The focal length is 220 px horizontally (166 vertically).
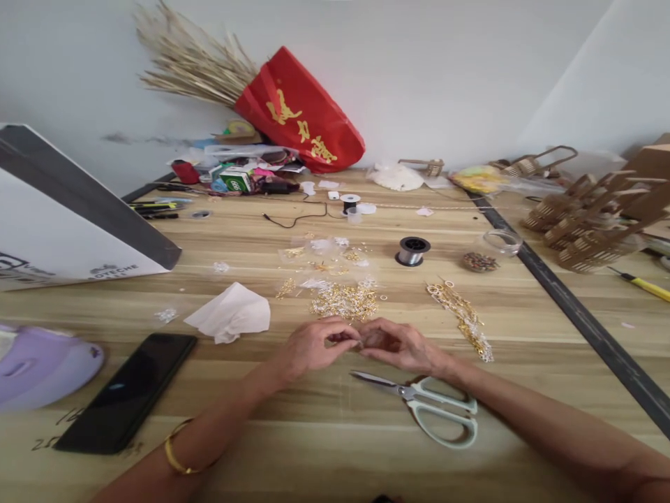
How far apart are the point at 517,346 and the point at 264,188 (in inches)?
33.31

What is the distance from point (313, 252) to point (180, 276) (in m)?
0.292

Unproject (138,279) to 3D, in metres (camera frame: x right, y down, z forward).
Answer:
(-0.414, 0.081, 0.505)

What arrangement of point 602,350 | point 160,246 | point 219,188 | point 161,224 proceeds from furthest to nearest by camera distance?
point 219,188
point 161,224
point 160,246
point 602,350

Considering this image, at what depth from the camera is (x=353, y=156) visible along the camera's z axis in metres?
0.856

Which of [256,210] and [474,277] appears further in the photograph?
[256,210]

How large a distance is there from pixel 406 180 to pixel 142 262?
844 mm

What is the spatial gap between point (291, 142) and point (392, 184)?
0.420 m

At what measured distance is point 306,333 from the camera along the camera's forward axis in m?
0.268

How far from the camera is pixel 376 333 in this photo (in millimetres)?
309

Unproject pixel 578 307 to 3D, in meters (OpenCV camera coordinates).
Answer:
(0.488, 0.147, 0.383)

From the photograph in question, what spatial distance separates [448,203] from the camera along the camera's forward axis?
0.716 meters

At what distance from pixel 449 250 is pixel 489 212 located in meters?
0.316

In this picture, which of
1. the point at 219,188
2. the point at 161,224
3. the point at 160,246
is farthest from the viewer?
the point at 219,188

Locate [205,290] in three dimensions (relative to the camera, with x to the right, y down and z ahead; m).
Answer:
(-0.256, 0.104, 0.462)

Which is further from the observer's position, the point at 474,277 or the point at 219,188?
the point at 219,188

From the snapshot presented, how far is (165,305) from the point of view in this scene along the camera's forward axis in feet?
1.447

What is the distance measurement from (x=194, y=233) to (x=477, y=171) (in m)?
1.000

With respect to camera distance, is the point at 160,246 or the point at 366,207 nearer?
the point at 160,246

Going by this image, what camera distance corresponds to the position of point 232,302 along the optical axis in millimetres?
408

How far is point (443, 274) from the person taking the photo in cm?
46.2

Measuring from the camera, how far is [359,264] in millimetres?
492

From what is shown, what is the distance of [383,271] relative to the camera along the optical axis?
0.474m
